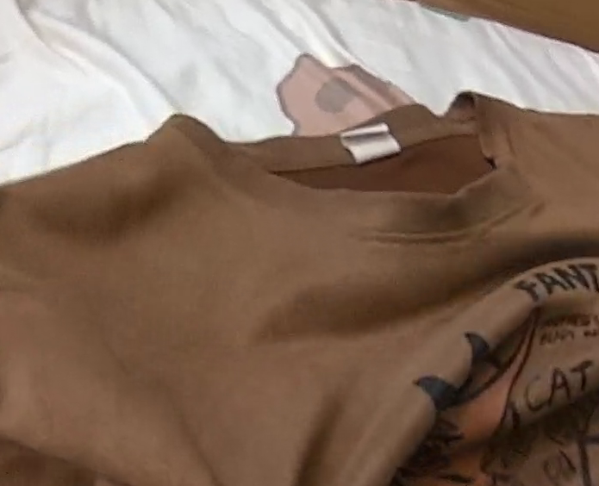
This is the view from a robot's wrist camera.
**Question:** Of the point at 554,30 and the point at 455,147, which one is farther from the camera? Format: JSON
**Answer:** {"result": "point at 554,30"}

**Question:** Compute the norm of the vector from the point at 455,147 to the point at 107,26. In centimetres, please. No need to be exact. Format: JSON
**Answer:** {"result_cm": 22}

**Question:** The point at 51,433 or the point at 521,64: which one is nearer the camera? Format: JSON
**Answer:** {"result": "point at 51,433"}

